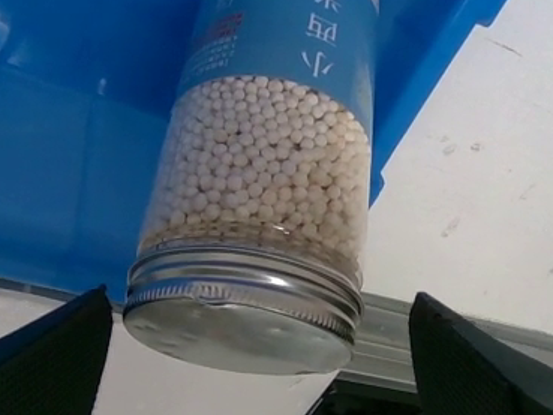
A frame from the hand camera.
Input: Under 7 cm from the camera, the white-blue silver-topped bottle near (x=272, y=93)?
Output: No.
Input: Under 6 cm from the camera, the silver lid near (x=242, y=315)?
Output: No.
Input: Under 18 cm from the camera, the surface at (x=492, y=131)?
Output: No.
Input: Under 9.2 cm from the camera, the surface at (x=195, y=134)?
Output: No.
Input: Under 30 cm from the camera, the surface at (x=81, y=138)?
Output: Yes.
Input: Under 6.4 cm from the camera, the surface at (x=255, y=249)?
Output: No.
